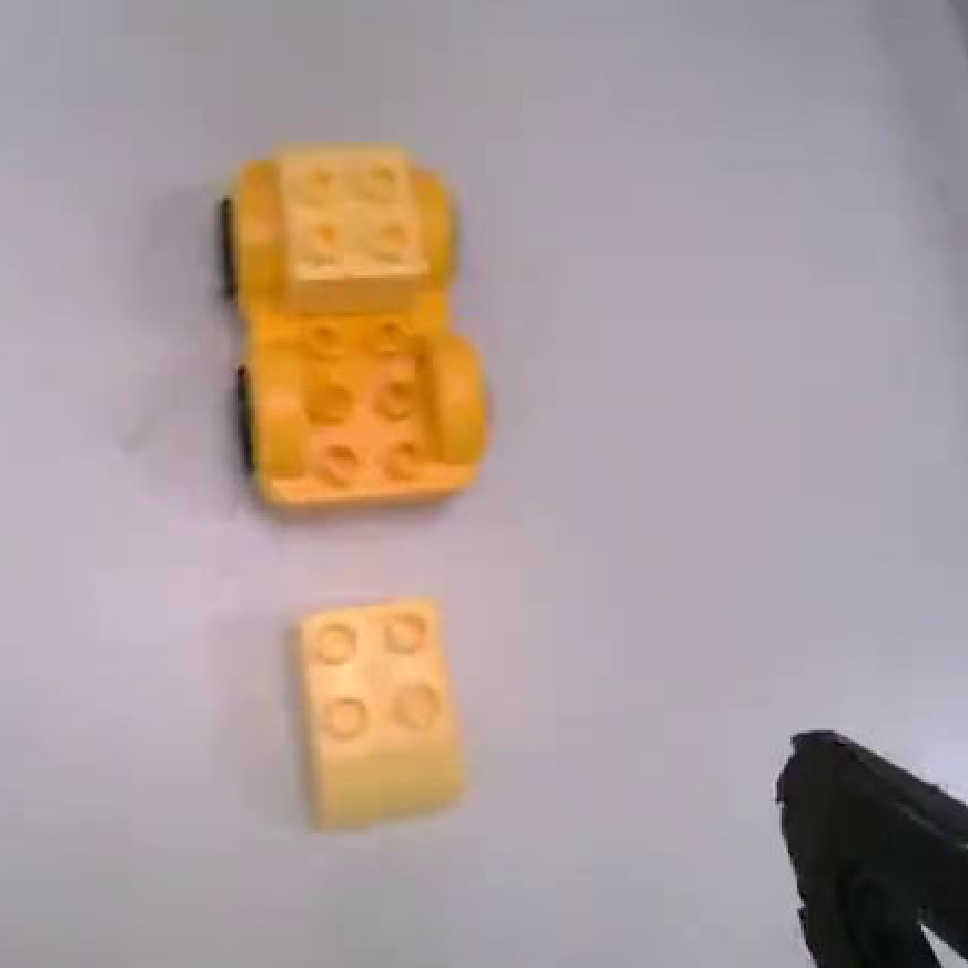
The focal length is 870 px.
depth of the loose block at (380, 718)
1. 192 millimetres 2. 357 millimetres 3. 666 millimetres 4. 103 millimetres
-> 1. 192 millimetres
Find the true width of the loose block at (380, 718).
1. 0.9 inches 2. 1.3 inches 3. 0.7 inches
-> 2. 1.3 inches
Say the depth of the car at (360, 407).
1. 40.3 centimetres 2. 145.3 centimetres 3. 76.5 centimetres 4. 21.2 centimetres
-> 4. 21.2 centimetres
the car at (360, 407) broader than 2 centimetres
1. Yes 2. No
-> 1. Yes
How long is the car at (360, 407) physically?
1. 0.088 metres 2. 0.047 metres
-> 1. 0.088 metres
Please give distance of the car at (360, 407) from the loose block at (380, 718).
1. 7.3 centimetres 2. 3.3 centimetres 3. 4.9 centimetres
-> 1. 7.3 centimetres
